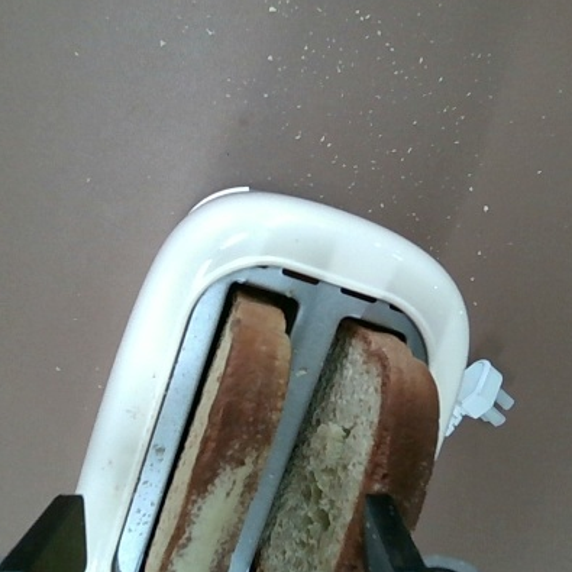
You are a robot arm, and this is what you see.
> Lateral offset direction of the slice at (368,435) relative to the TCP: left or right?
right
